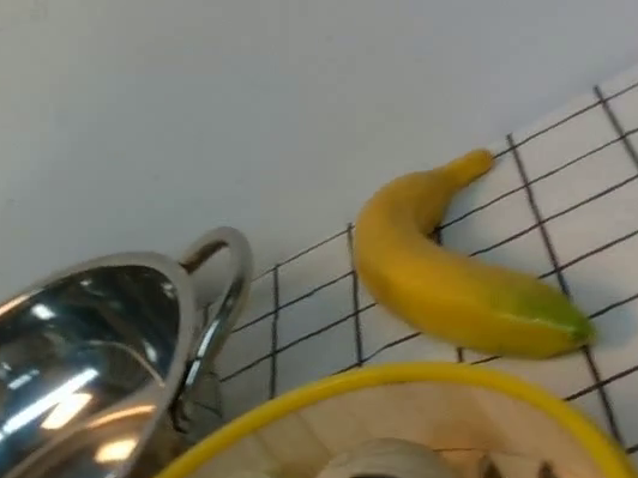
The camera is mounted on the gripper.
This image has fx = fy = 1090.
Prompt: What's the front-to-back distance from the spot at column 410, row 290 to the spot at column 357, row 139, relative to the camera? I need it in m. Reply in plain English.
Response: It's 0.129 m deeper.

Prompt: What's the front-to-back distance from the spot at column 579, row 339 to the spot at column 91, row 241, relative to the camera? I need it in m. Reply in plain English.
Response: It's 0.210 m deeper.

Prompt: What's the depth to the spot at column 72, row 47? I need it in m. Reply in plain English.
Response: Looks like 0.559 m.

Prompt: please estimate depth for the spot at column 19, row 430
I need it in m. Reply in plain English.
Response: Estimated at 0.582 m.

